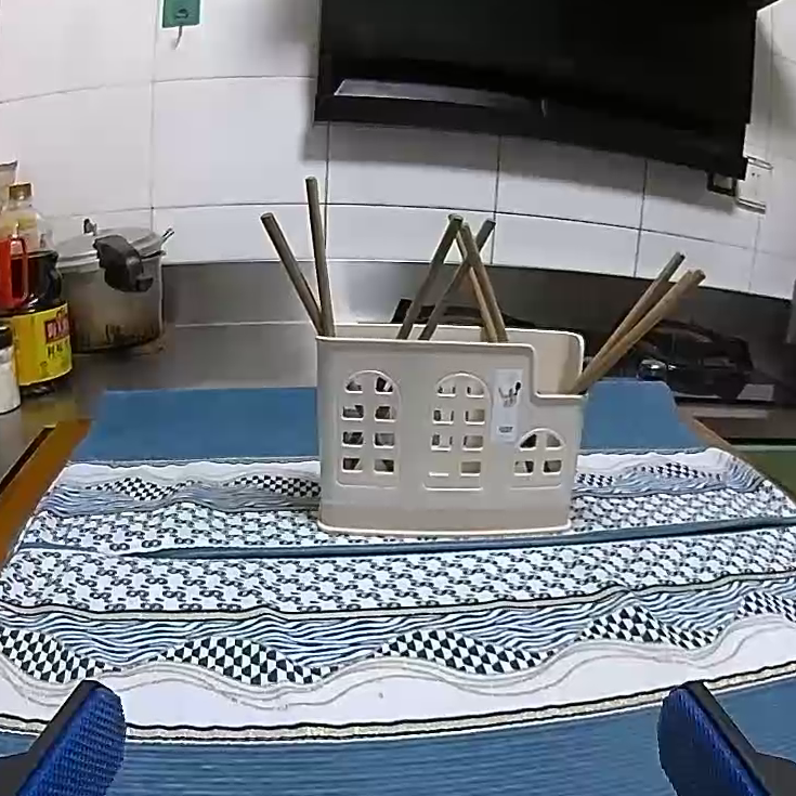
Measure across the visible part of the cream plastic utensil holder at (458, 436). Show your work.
Real span ≈ 18.8 cm
Opposite edges: (319, 427), (580, 433)
Span in the image = √((580 - 319)² + (433 - 427)²) = 261 px
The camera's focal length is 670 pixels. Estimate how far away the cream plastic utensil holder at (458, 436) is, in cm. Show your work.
Distance = focal length × real span / span in the image = 670 × 18.8 / 261 = 48.3 cm
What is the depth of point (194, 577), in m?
0.43
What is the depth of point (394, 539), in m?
0.49
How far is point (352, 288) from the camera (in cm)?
122.1
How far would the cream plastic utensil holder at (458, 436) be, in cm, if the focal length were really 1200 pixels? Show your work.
Distance = focal length × real span / span in the image = 1200 × 18.8 / 261 = 86.4 cm
